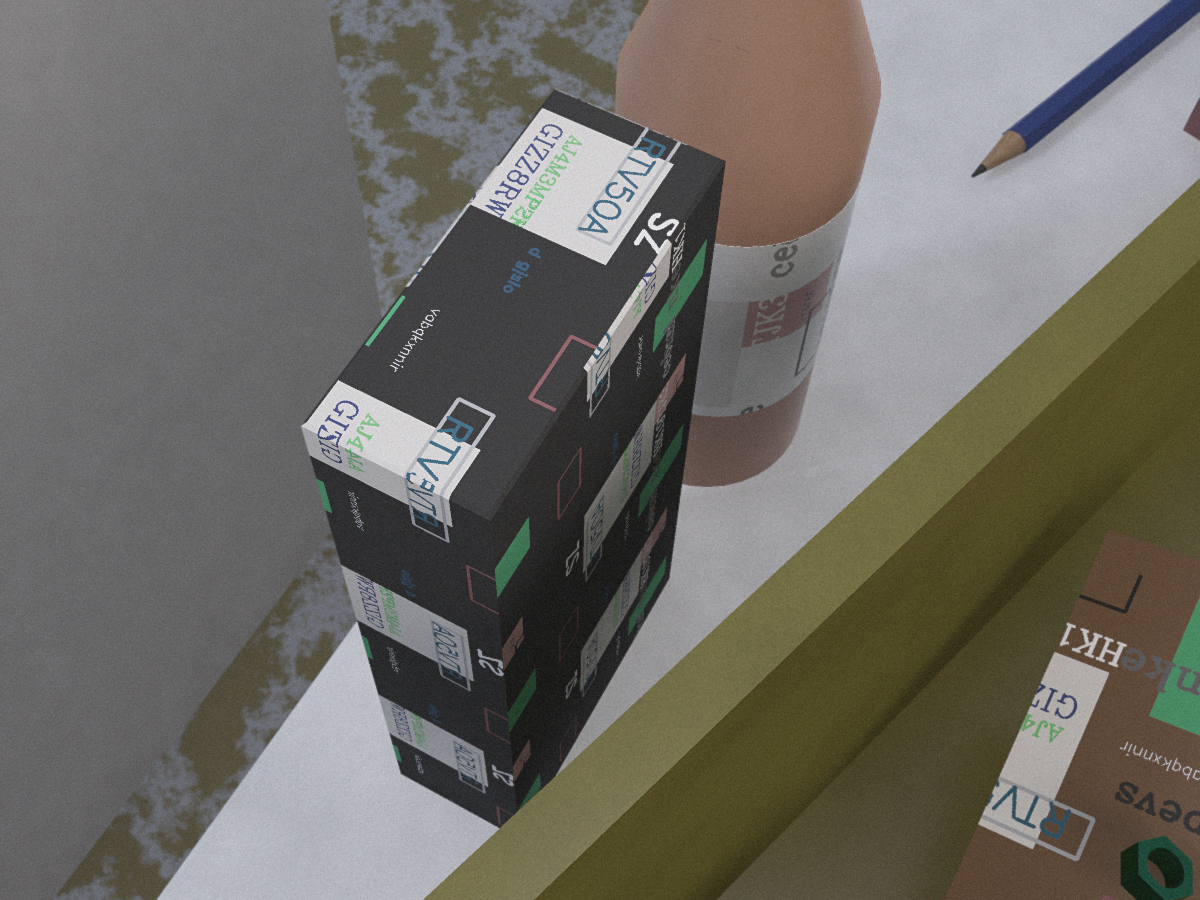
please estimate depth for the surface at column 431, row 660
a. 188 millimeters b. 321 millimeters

b

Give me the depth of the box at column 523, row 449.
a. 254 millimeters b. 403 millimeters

a

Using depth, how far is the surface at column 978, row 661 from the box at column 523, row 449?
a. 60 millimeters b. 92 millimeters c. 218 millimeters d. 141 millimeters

c

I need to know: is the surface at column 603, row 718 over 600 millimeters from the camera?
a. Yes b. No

b

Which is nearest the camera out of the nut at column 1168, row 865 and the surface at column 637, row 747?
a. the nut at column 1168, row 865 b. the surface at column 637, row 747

b

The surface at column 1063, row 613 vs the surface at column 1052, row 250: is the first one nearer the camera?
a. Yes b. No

a

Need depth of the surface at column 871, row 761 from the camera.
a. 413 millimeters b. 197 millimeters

a

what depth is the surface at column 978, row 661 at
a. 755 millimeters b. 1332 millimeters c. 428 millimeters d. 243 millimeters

c

